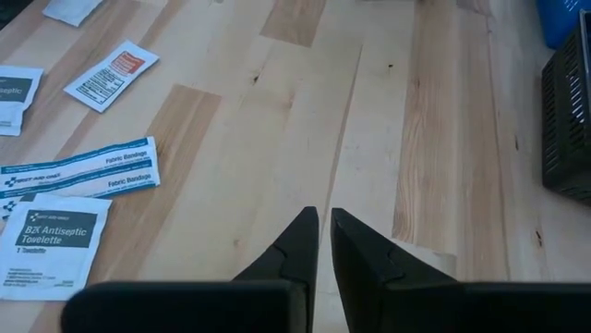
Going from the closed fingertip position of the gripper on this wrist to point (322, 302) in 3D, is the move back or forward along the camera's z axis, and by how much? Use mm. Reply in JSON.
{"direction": "forward", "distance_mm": 59}

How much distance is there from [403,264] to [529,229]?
0.20m

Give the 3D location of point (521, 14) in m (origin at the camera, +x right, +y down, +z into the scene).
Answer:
(0.241, -0.164, 0.317)

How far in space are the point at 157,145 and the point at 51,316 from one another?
10.7 centimetres

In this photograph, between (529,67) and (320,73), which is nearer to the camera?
(320,73)

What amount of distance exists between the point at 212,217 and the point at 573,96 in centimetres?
26.4

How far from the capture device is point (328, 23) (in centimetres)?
27.5

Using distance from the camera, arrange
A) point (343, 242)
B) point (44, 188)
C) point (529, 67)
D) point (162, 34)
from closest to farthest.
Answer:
point (343, 242) < point (44, 188) < point (162, 34) < point (529, 67)

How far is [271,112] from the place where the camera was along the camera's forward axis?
0.22 m

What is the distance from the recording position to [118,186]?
0.602 feet

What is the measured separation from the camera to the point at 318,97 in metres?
0.23

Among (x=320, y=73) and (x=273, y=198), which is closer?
(x=273, y=198)

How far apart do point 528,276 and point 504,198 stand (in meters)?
0.05

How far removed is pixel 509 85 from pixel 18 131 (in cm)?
38.2

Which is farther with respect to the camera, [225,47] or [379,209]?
[225,47]

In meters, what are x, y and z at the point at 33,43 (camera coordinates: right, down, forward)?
(-0.200, -0.094, 0.227)

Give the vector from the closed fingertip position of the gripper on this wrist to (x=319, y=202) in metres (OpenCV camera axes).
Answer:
(0.005, 0.004, 0.087)

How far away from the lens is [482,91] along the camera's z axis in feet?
0.85

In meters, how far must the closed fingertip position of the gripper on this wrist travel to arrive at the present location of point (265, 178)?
0.10

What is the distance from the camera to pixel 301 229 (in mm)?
85

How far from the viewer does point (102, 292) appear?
3.5 cm

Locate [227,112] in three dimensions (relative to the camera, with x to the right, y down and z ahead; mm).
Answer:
(-50, -40, 219)

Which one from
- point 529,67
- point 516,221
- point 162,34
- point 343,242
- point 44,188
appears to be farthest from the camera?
point 529,67

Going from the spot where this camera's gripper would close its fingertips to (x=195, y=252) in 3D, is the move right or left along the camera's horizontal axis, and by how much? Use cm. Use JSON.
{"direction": "left", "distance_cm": 6.8}

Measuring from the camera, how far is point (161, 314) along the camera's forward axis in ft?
0.12

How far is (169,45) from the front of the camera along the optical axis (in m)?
0.24
